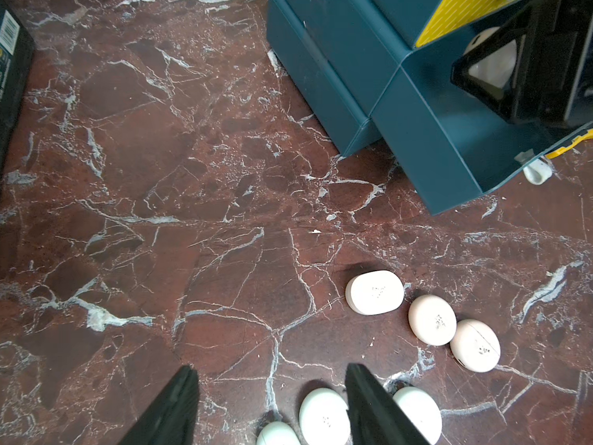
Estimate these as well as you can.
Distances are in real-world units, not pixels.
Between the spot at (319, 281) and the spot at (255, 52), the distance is 31 centimeters.
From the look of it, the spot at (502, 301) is 34 centimeters from the camera.
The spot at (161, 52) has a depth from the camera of 35 centimeters.
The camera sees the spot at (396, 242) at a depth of 34 centimeters.
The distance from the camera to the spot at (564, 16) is 16 centimeters.
